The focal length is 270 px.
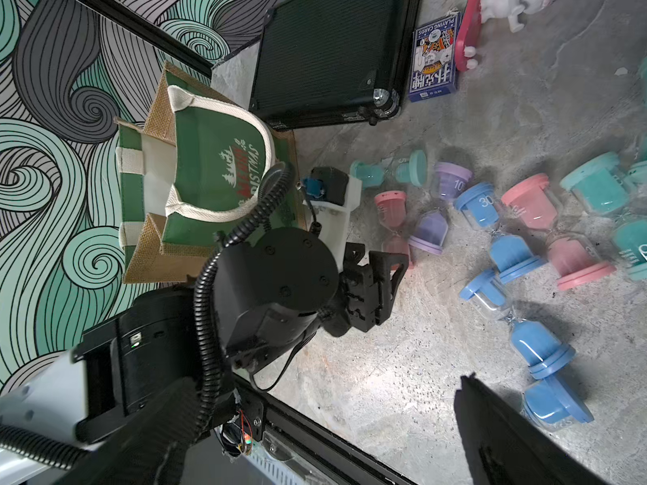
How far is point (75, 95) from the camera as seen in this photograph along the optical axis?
0.578 m

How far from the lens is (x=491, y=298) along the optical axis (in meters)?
0.311

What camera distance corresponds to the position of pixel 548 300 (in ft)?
0.967

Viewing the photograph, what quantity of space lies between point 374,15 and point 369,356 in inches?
17.79

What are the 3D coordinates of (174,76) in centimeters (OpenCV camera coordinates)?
(-19.9, -20.6, 35.6)

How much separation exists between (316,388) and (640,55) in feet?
1.768

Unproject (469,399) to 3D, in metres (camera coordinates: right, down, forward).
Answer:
(0.049, 0.049, 0.093)

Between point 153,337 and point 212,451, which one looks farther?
point 212,451

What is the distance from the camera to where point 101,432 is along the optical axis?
0.513ft

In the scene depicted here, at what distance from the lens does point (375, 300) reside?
27.1 centimetres

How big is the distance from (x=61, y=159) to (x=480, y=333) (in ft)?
2.696

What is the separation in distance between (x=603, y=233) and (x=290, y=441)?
50.1 centimetres

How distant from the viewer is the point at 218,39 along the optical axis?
0.696 meters

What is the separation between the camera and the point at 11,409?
168 mm

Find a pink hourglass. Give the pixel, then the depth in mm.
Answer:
(390, 205), 373 mm

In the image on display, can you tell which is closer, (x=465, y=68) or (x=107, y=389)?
(x=107, y=389)

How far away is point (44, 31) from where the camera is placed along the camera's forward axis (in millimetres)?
538

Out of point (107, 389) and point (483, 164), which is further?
point (483, 164)
